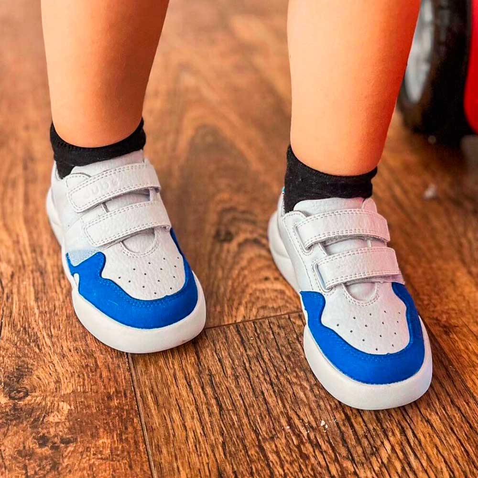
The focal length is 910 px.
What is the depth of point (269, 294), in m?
0.609
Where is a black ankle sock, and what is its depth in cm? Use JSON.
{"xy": [92, 154], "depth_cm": 57.7}
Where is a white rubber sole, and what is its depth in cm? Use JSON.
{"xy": [332, 373], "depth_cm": 52.8}
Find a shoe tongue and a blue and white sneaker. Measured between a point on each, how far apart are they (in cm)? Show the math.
Shoe tongue: pixel (345, 243), depth ≈ 55.5 cm
Blue and white sneaker: pixel (353, 302), depth ≈ 53.9 cm
Difference across the image ≈ 3.5 cm
Depth difference = 55.5 − 53.9 = 1.6 cm
Straight-line distance = √(difference across the image² + depth difference²) = √(3.5² + 1.6²) = 3.8 cm
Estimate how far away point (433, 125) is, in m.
0.739
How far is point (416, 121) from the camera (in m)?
0.748
